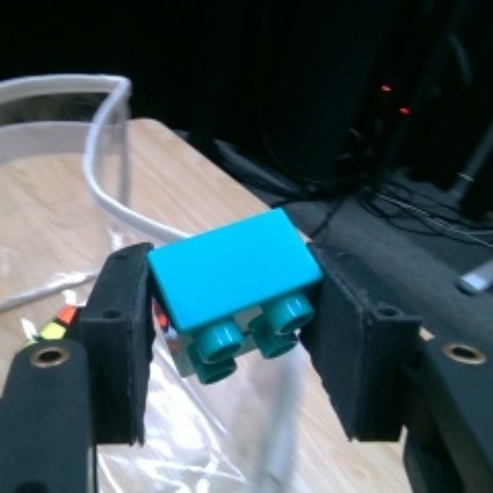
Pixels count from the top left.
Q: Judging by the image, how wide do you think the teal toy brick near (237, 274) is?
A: 0.031 m or so.
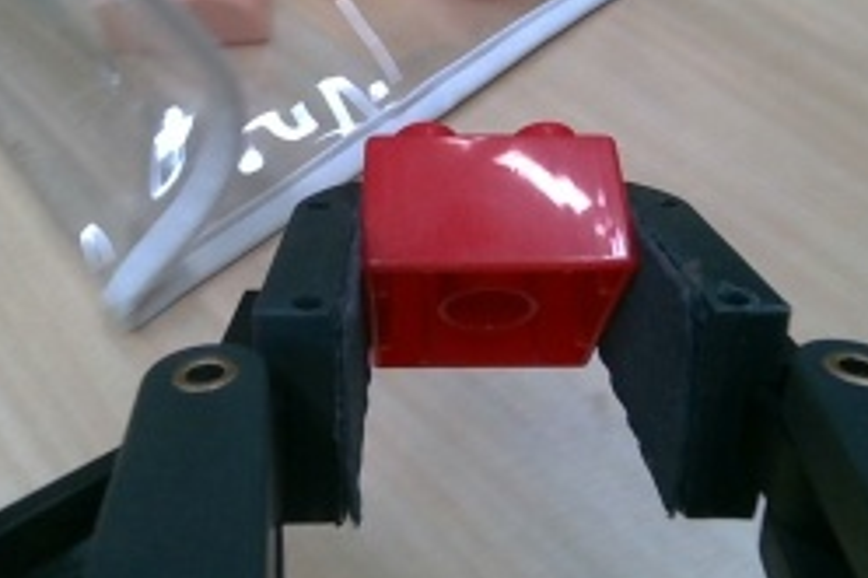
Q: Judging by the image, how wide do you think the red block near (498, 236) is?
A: 0.030 m or so.
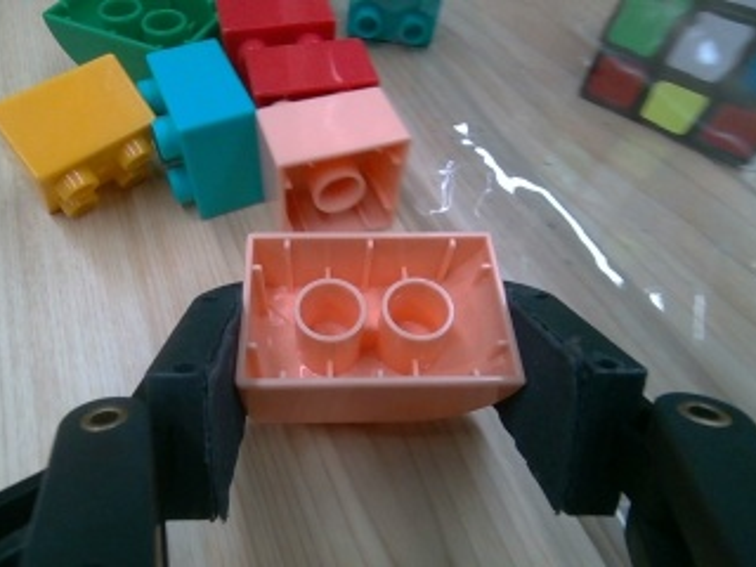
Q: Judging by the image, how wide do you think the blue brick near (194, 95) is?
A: 0.024 m or so.
